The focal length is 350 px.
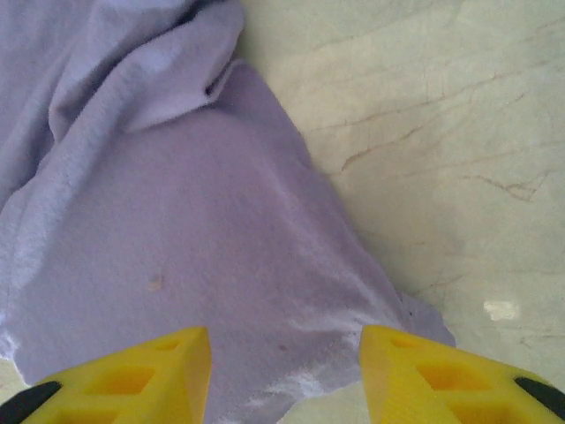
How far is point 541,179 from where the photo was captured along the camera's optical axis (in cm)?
10.5

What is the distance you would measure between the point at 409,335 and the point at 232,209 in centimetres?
7.5

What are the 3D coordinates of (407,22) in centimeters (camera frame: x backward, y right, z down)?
(-10.6, 4.0, -5.9)

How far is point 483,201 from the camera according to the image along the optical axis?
11.1 cm

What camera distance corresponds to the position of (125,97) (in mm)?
124

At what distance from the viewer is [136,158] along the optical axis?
14.0 centimetres

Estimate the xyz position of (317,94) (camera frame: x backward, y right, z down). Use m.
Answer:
(-0.119, 0.013, -0.041)

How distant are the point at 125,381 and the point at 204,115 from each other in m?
0.091

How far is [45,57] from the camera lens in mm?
147

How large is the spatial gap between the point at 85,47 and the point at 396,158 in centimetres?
11.5

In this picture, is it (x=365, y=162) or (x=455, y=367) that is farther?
(x=365, y=162)

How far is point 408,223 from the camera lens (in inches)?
4.68

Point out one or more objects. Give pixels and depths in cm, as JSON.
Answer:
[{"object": "t-shirt", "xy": [177, 230], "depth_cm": 14.0}]

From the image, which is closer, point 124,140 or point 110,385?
point 110,385

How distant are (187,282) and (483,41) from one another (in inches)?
5.21

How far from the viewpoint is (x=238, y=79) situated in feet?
0.408

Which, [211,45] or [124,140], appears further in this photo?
[124,140]

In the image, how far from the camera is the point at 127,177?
143 millimetres
